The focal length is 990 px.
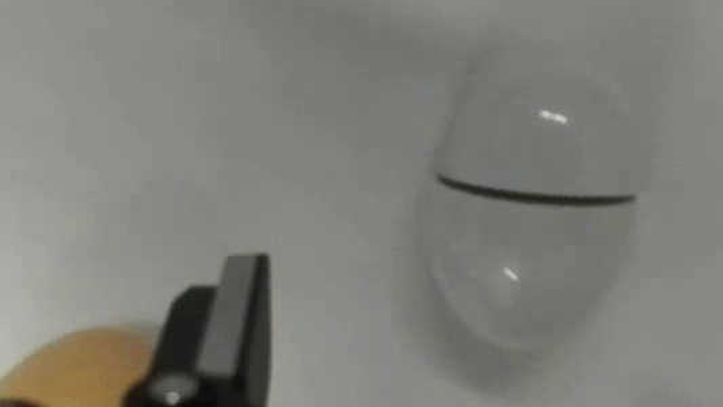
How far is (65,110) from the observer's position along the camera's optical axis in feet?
0.723

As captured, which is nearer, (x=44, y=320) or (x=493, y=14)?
(x=493, y=14)

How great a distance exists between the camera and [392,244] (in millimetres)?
222

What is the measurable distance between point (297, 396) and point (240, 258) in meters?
0.086

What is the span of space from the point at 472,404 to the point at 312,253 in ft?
0.166

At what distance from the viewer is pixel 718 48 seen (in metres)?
0.209

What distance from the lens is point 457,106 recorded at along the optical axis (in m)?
0.215

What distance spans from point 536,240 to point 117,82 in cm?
9.8

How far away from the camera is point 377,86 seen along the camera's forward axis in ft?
0.705

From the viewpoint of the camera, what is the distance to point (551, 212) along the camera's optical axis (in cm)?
21.5

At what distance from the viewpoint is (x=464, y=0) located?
0.690ft

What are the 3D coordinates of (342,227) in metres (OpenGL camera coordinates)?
(-0.004, -0.005, -0.222)

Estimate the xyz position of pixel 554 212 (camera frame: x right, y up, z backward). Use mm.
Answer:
(41, -2, -215)

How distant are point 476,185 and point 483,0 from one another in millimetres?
39

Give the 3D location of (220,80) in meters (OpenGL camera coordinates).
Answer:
(-0.031, 0.027, -0.217)

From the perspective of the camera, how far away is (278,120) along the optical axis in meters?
0.218

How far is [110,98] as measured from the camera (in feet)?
0.719

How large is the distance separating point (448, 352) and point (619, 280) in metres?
0.041

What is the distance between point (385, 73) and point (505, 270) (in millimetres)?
51
